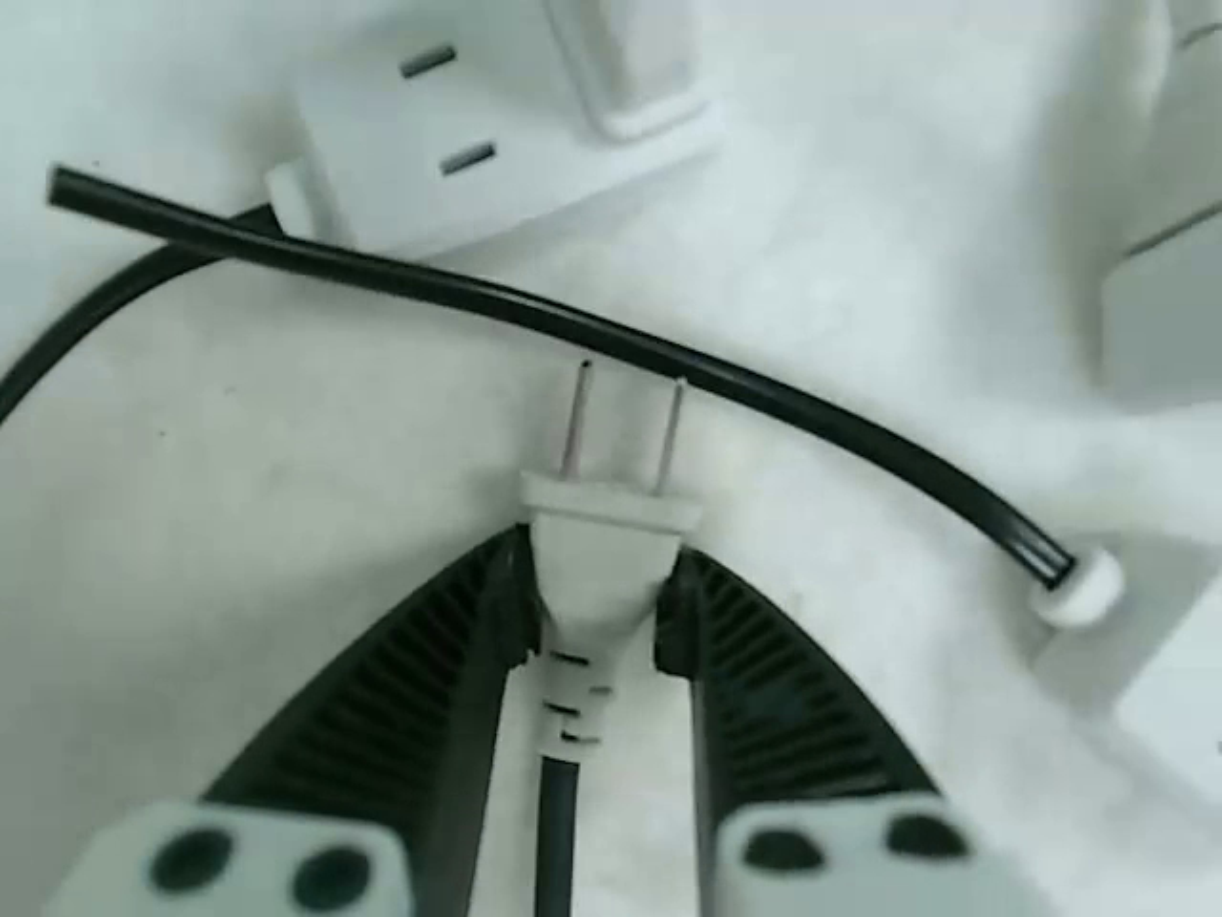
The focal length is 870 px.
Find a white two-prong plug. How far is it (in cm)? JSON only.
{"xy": [604, 539], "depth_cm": 12.3}
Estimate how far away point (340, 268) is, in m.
0.119
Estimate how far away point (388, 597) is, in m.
0.134
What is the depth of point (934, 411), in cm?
12.9
